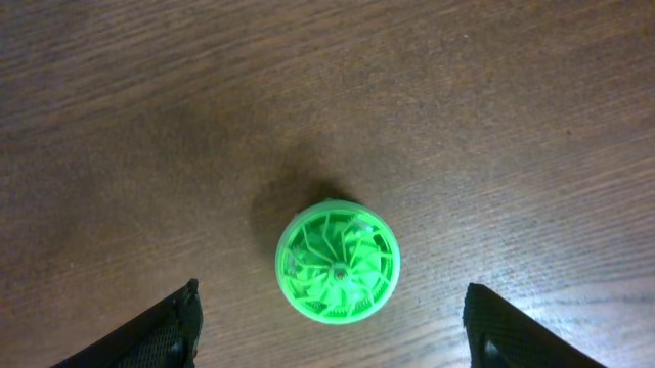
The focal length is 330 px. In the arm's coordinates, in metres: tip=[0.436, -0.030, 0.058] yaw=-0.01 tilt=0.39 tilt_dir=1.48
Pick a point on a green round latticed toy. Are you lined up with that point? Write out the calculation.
Green round latticed toy: pixel (338, 260)
Where the gripper would land: (321, 266)
Error right in the image ≈ 0.006 m
Error up in the image ≈ 0.003 m
Image right, in the arm's axes = (cos(yaw), sin(yaw)) = (cos(-0.01), sin(-0.01)) = (1.000, -0.010)
Image up, in the arm's axes = (-sin(yaw), cos(yaw)) = (0.010, 1.000)
Move = error right · image right + error up · image up = 0.006 · (1.000, -0.010) + 0.003 · (0.010, 1.000) = (0.006, 0.003) m
Target = tip + move = (0.436, -0.030) + (0.006, 0.003) = (0.442, -0.027) m
Distance to move = √(0.006² + 0.003²) = 0.007 m
Lined up (within 0.02 m)? 0.007 < 0.02, so yes
